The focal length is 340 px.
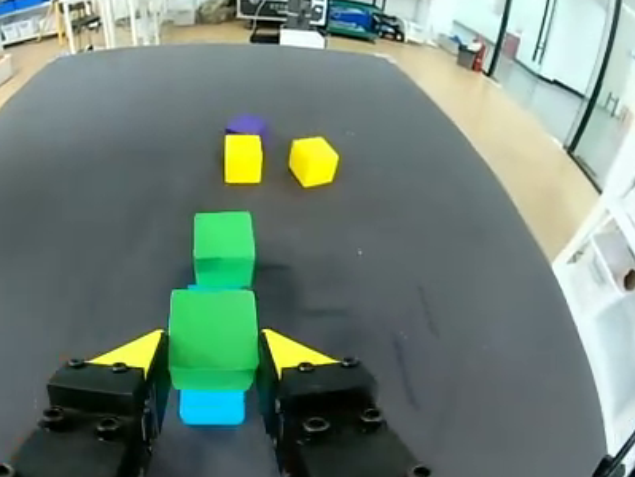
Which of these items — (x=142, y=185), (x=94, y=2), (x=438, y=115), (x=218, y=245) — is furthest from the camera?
(x=94, y=2)

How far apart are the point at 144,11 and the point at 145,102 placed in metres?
2.662

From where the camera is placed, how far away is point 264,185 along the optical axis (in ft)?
0.928

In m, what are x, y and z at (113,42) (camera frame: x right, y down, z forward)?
(-1.590, -1.651, 2.056)

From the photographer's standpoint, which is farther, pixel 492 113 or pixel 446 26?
pixel 446 26

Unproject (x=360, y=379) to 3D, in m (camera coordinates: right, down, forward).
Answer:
(0.012, 0.034, 0.076)

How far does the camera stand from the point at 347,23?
10.955 ft

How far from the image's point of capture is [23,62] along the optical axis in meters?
2.034

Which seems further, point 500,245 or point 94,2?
point 94,2

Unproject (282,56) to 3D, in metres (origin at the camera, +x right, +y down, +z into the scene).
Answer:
(-0.045, -0.305, 0.507)

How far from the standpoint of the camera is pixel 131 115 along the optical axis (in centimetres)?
32.3

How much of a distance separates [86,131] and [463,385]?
423mm

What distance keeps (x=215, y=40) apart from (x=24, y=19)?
8.720 feet

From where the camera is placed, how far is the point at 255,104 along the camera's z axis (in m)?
0.379

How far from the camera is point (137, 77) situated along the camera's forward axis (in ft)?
1.285

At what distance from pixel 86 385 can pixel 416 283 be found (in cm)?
22.5

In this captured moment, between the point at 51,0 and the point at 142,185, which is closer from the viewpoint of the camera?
the point at 142,185

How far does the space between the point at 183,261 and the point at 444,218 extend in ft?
0.755

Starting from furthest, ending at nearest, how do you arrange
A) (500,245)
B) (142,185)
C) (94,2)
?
(94,2), (500,245), (142,185)

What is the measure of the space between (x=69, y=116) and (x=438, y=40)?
4.980 m

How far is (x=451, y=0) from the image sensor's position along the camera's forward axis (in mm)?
3611

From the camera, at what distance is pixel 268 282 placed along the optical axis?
0.722 ft

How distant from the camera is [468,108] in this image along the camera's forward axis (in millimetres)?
2538
